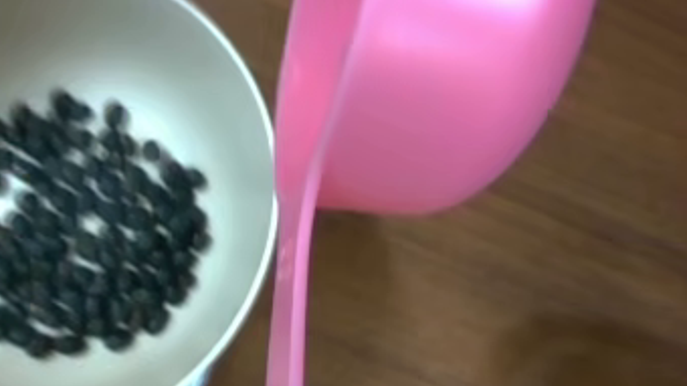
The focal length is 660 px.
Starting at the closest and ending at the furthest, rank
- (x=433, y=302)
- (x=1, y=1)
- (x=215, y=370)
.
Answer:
1. (x=1, y=1)
2. (x=215, y=370)
3. (x=433, y=302)

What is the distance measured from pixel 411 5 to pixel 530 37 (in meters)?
0.019

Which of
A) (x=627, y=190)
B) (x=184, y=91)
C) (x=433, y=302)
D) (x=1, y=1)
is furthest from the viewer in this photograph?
(x=627, y=190)

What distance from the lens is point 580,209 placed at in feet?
1.124

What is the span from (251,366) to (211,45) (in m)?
0.149

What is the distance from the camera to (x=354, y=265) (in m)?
0.316

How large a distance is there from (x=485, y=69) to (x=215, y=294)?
0.586 feet

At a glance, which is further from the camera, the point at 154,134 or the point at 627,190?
the point at 627,190

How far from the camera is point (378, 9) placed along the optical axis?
3.66 inches

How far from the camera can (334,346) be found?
1.004 ft

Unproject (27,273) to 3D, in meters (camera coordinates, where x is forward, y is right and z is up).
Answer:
(0.249, -0.126, -0.032)

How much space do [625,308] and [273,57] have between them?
0.215m

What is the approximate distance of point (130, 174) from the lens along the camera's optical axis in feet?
0.874

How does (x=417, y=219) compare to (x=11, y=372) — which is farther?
(x=417, y=219)

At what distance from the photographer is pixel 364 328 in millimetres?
310

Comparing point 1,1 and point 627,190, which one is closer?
point 1,1

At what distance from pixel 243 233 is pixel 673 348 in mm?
226

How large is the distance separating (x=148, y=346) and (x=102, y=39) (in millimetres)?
124

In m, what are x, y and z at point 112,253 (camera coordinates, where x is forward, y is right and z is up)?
(0.257, -0.094, -0.024)

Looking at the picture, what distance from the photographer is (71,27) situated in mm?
250

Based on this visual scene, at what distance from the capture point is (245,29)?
1.100 feet

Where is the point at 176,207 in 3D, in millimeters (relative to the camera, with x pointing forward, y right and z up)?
(266, -69, -6)

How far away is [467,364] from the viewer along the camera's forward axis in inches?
12.39
